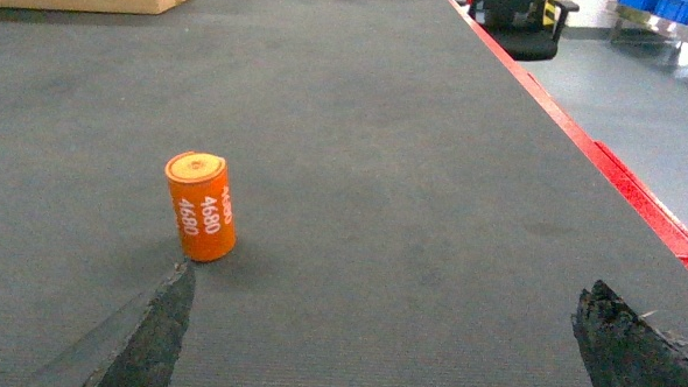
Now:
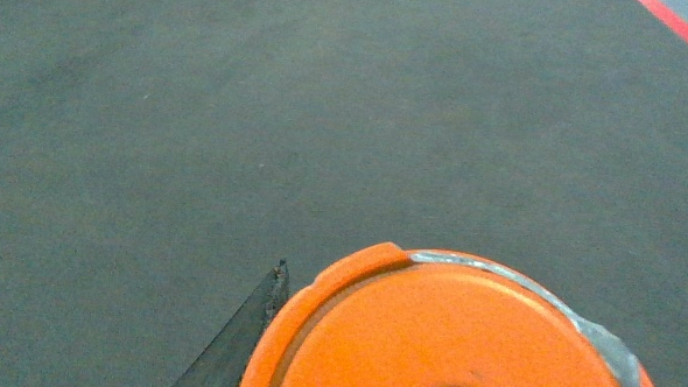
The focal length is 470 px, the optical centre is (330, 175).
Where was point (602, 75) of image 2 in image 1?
[454, 97]
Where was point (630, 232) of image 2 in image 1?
[436, 170]
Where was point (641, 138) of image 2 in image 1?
[465, 128]
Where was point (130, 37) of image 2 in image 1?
[113, 66]
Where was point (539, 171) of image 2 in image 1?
[389, 142]
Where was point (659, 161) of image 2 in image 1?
[471, 139]
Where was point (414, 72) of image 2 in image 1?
[322, 92]
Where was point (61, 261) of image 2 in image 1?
[54, 176]
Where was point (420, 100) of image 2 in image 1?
[321, 106]
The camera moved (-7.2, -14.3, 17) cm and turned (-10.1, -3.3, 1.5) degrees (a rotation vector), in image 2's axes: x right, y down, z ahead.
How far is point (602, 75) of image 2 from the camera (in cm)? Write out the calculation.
In image 1: (454, 97)
Lens distortion: small
Without the rotation = (454, 97) rotated by (10.1, 3.3, -1.5) degrees = (487, 2)
Disparity in x = 487 − 602 = -115 px
Pixels from centre = 487 − 330 = 157 px
Depth = (focal length × move right − pixels from centre × move ahead) / disparity = (470 × (-7.2) − 157 × 17) / (-115) = (-3384 − 2669) / (-115) = -6053 / (-115) = 52.6 cm
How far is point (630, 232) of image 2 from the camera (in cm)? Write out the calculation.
In image 1: (436, 170)
Lens distortion: small
Without the rotation = (436, 170) rotated by (10.1, 3.3, -1.5) degrees = (466, 82)
Disparity in x = 466 − 630 = -164 px
Pixels from centre = 466 − 330 = 136 px
Depth = (focal length × move right − pixels from centre × move ahead) / disparity = (470 × (-7.2) − 136 × 17) / (-164) = (-3384 − 2312) / (-164) = -5696 / (-164) = 34.7 cm
